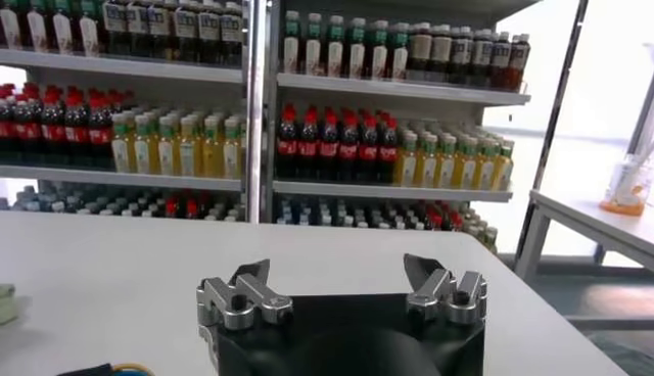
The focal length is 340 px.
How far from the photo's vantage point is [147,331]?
1.205 ft

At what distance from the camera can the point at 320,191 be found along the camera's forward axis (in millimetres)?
1191

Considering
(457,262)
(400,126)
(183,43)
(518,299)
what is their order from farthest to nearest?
(400,126), (183,43), (457,262), (518,299)

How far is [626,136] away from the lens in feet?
6.372

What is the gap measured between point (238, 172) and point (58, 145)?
59.0 cm

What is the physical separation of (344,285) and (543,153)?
39.54 inches

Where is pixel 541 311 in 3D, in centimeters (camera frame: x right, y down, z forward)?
(29.7, 16.5, 46.9)

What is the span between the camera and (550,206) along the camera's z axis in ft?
3.417

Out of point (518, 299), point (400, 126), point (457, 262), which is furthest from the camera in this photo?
point (400, 126)

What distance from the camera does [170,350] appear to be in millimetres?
343

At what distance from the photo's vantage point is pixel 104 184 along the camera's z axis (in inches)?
53.59

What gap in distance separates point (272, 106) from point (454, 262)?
77.0 centimetres

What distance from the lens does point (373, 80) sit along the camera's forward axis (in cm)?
113.7

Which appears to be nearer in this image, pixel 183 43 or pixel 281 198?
pixel 183 43

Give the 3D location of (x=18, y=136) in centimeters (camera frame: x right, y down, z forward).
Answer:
(-100.7, -18.6, 108.2)

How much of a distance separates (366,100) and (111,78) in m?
1.033

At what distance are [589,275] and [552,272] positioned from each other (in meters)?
0.276

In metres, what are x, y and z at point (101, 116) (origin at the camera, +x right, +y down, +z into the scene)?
(-0.745, -0.251, 1.093)

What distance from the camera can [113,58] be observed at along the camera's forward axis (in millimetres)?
1045

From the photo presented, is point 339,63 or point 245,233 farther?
point 339,63

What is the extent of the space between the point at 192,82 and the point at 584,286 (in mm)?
2435

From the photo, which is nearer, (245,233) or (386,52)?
(245,233)

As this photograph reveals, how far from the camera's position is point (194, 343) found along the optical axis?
0.354 m
